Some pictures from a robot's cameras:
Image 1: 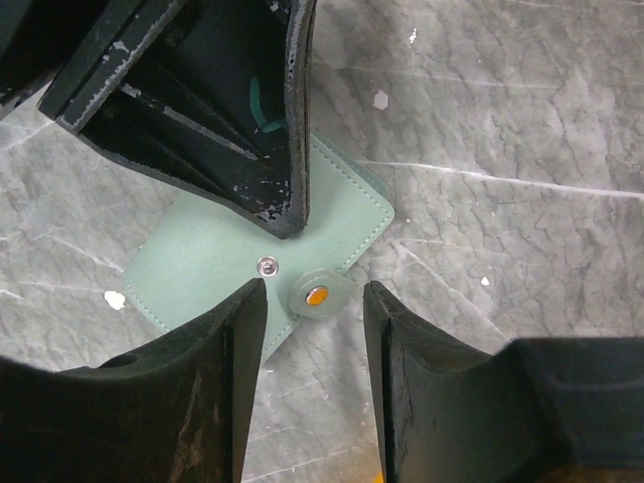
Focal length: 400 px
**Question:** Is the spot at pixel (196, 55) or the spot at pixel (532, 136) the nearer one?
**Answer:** The spot at pixel (196, 55).

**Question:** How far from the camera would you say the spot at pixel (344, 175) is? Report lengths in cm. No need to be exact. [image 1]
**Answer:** 16 cm.

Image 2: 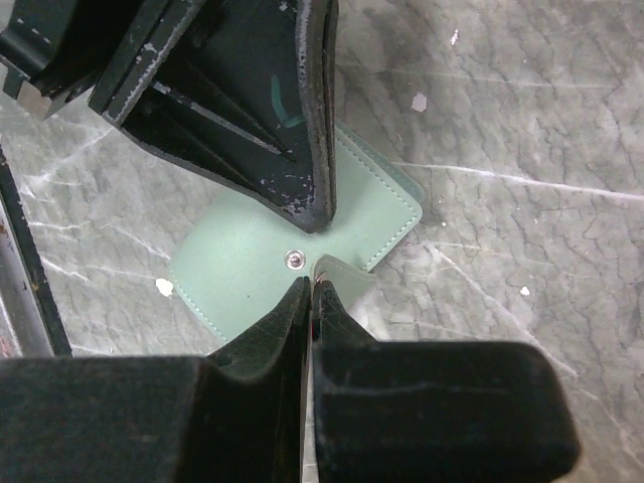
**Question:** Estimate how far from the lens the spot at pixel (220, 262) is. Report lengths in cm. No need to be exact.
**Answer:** 18 cm.

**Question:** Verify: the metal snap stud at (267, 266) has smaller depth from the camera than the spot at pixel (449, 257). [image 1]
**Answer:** Yep.

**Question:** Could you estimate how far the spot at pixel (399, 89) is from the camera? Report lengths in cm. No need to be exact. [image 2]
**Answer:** 18 cm.

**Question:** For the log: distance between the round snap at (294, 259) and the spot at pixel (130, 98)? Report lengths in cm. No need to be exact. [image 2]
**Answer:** 9 cm.

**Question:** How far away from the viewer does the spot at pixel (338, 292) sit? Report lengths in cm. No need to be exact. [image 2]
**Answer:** 16 cm.

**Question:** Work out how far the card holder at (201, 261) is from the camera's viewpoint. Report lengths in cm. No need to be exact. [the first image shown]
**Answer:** 16 cm.

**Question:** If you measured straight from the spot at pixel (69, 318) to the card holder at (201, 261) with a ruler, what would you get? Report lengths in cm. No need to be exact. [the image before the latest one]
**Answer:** 9 cm.

